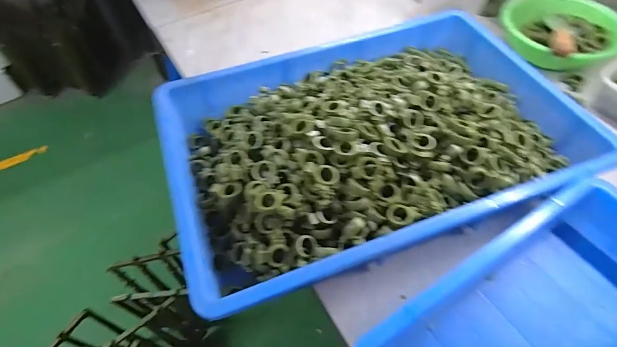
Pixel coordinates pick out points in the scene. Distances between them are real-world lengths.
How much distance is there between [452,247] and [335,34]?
0.540 metres

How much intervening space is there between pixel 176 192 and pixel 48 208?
1703 millimetres

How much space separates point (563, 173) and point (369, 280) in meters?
0.273

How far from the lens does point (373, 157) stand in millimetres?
435

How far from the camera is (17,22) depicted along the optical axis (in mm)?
1471

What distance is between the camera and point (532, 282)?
1.460ft

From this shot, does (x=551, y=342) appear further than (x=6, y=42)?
No

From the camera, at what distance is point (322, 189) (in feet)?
1.357

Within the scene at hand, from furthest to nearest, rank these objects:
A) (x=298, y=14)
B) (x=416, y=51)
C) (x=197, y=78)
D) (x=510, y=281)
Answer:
(x=298, y=14)
(x=416, y=51)
(x=197, y=78)
(x=510, y=281)

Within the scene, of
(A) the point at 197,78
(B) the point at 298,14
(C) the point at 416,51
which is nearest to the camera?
(A) the point at 197,78

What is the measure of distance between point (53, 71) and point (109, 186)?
1.958 ft

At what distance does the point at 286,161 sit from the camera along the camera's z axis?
17.28 inches

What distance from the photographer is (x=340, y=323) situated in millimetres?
422

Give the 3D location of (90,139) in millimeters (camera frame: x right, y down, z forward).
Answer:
(-1068, -170, 1733)

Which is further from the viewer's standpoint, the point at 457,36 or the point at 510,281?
the point at 457,36

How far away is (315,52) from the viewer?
0.604 meters

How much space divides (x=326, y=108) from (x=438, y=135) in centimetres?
15.4

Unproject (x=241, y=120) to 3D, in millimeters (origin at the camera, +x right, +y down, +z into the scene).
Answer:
(-104, -83, 550)

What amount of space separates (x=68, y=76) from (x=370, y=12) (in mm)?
1478

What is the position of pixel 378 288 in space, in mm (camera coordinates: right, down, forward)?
(84, 140, 440)

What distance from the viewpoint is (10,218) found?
1641mm

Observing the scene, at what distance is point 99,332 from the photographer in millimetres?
855
